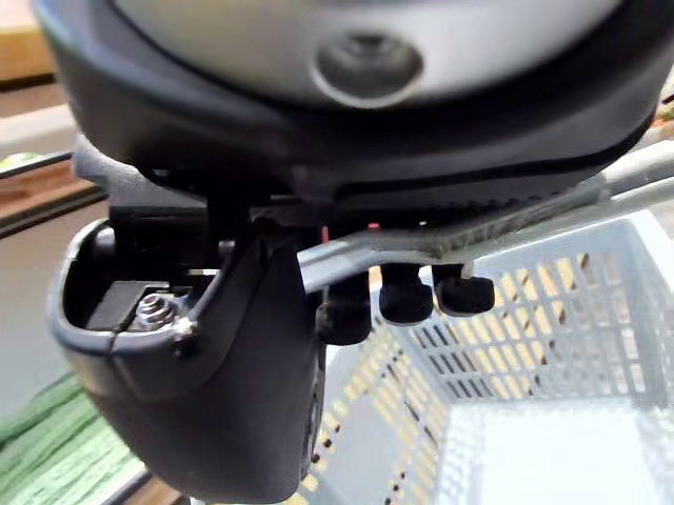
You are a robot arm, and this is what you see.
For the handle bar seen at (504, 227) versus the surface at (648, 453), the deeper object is the surface at (648, 453).
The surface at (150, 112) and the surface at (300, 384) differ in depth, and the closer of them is the surface at (150, 112).
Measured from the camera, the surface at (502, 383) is 13in away.
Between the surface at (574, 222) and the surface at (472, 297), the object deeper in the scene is the surface at (472, 297).
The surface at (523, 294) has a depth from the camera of 12in.
